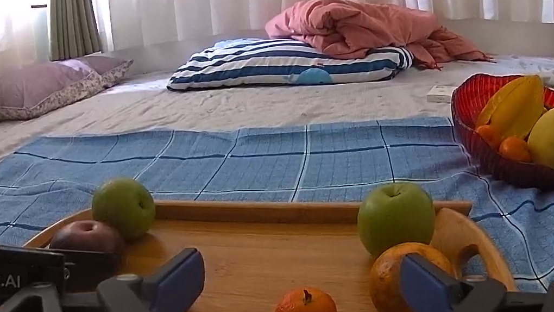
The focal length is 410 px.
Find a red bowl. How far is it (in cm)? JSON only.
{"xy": [469, 99], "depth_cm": 50.2}
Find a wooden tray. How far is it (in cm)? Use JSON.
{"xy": [260, 251], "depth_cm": 32.0}
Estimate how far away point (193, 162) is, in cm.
53.3
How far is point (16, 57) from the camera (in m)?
1.248
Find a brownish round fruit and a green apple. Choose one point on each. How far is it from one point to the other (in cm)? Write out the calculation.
Brownish round fruit: at (384, 291), depth ~ 21.5 cm
Green apple: at (396, 212), depth ~ 27.3 cm
Gap in the image plane ~ 4.1 cm
Depth gap = 27.3 - 21.5 = 5.8 cm
Straight-line distance = sqrt(gap in the image plane**2 + depth gap**2) = sqrt(4.1**2 + 5.8**2) = 7.1 cm
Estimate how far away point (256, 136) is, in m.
0.601
